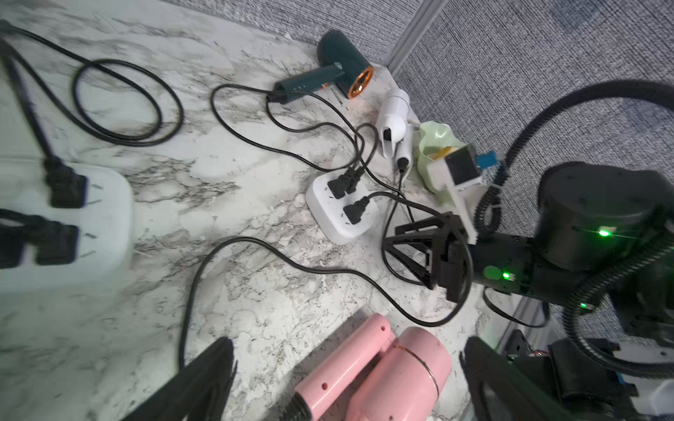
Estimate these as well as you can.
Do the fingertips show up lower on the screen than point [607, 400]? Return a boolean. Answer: False.
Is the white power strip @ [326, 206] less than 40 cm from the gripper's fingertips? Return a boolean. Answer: True
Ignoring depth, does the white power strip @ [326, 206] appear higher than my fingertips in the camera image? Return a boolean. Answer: True.
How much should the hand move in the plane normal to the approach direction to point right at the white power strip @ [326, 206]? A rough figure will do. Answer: Left 2 cm; down 4 cm.
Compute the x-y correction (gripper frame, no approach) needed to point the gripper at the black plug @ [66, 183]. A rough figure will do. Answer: Left 20 cm; up 3 cm.
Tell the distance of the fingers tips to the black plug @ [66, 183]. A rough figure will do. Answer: 23 cm.
